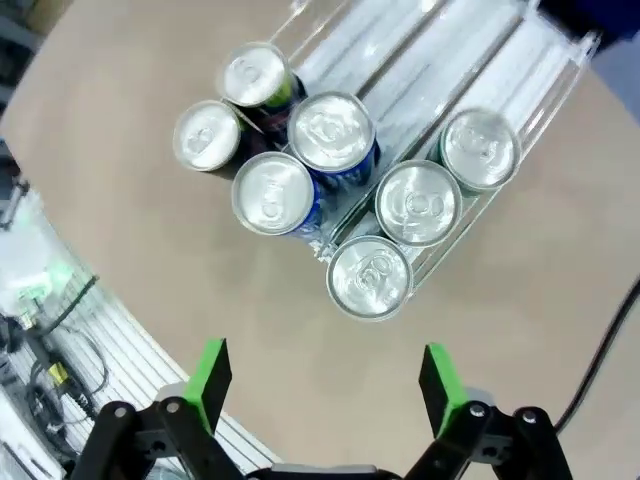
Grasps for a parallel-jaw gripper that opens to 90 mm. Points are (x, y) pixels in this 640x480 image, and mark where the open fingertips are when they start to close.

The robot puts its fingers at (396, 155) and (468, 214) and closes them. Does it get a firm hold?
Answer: Yes

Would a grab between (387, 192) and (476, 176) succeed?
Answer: No

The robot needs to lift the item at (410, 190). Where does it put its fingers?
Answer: [[412, 151], [442, 254]]

